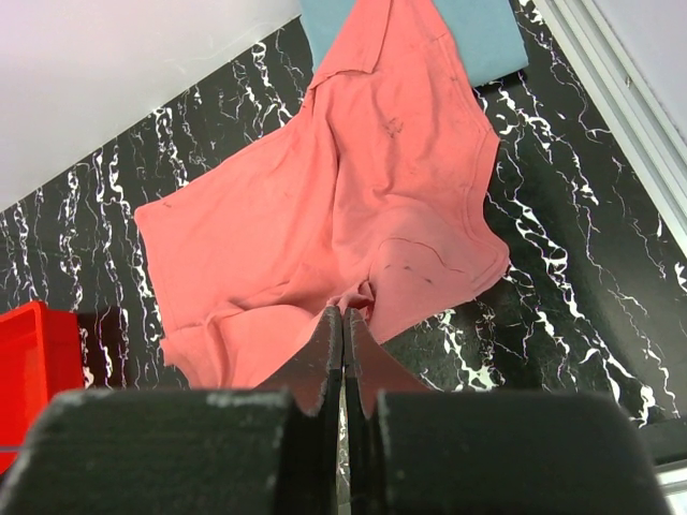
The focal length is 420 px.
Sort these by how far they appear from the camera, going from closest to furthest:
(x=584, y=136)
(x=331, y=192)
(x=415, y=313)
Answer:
1. (x=415, y=313)
2. (x=584, y=136)
3. (x=331, y=192)

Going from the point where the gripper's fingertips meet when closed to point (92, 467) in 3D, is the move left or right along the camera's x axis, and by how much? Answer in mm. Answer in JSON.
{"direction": "left", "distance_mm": 17}

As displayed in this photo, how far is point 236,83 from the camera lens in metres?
0.699

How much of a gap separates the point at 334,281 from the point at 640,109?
0.427 m

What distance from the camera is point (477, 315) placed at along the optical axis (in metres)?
0.502

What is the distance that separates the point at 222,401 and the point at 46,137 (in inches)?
35.77

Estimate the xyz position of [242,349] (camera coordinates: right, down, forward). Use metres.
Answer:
(-0.154, 0.126, 0.610)

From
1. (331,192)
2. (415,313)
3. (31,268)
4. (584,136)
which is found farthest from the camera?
(31,268)

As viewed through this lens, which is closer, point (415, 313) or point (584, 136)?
point (415, 313)

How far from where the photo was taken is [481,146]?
52.5 cm

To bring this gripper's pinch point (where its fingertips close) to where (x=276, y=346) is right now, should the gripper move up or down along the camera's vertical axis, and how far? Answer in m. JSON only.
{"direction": "down", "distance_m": 0.098}

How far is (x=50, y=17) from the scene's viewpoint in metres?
0.553

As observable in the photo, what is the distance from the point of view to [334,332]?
117mm

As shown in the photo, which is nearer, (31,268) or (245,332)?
(245,332)

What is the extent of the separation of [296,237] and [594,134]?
1.300 feet

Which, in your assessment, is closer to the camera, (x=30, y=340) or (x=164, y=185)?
(x=164, y=185)

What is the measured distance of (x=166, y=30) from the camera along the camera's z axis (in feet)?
2.046

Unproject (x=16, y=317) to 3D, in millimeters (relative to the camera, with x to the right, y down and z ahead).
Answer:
(-559, 93, 702)

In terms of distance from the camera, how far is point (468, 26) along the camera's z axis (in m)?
0.516

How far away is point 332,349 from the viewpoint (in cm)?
10.4

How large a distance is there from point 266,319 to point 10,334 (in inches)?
21.18

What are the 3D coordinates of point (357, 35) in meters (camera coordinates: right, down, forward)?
(0.014, -0.306, 0.564)

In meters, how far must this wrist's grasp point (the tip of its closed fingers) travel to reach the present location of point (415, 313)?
0.216

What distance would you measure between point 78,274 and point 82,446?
877 mm

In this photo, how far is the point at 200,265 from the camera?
66.5 centimetres

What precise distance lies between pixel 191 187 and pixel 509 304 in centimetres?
52.2

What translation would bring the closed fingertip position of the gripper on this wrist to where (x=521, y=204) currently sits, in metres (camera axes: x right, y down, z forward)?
(0.210, -0.089, 0.354)
